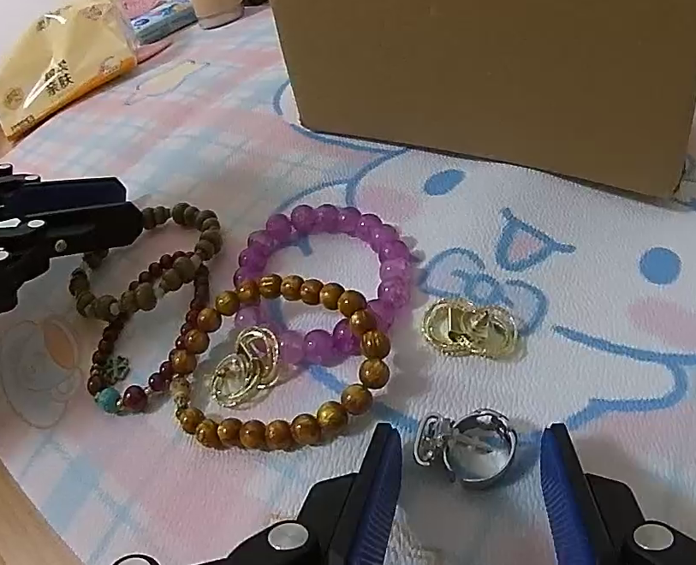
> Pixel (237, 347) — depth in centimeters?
~15.8 cm
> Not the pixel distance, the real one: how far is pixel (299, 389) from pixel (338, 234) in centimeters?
~6.7 cm
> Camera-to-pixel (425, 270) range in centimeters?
~17.1 cm
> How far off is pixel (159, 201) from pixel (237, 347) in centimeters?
~11.4 cm
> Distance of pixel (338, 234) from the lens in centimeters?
~19.4 cm
